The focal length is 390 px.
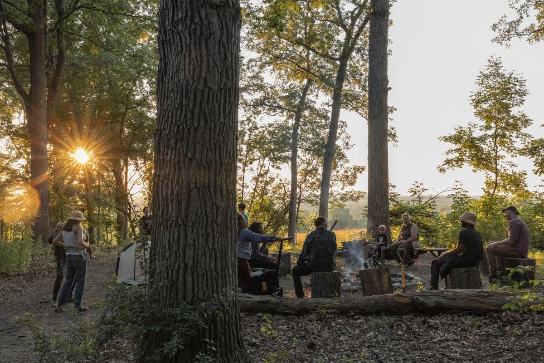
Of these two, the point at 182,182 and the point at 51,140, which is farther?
the point at 51,140

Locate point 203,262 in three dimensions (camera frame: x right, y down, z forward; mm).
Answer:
(-611, 716, 3436)

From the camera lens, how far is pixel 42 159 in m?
14.4

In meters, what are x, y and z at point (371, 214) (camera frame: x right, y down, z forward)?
(3.28, 1.08, 12.71)

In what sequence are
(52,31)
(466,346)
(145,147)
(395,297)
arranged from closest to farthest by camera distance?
(466,346) < (395,297) < (52,31) < (145,147)

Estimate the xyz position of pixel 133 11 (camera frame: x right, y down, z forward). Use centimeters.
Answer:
(-560, -686, 1555)

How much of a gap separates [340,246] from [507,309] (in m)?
12.9

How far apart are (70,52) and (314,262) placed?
1681cm

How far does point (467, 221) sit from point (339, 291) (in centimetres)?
261

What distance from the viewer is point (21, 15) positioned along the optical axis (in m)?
13.6

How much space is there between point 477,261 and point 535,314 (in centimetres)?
206

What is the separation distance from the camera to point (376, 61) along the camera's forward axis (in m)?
12.7

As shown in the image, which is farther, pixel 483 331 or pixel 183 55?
pixel 483 331

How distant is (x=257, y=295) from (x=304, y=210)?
27.2 m

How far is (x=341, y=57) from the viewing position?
731 inches

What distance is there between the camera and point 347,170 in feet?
101

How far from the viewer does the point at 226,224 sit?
3.54m

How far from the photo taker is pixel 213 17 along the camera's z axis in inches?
140

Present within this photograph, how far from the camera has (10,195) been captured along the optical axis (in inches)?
809

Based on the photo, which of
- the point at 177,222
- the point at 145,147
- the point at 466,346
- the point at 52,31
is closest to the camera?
the point at 177,222

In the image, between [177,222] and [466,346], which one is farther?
[466,346]

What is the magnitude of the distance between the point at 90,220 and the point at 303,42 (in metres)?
14.8

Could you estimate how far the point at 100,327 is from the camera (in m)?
3.68
